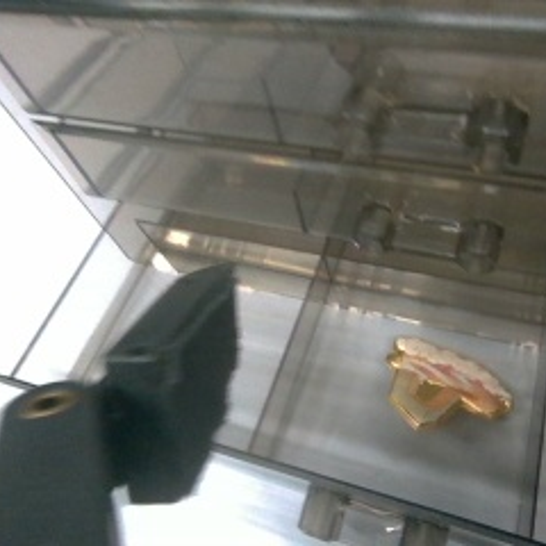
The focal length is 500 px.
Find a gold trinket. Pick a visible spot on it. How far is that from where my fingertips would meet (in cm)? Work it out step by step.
Where the fingertips would meet: at (386, 301), depth ≈ 11.2 cm
Gold trinket: at (442, 383), depth ≈ 14.2 cm
Forward = object depth - fingertip depth = 14.2 - 11.2 = 3.0 cm
Right of the fingertips ≈ 1.8 cm
Down from the fingertips ≈ 2.5 cm
Total distance = √(forward² + right² + down²) = √(3.0² + 1.8² + 2.5²) = 4.3 cm
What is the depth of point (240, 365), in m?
0.17
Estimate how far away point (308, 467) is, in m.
0.15
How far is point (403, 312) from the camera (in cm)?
16.7
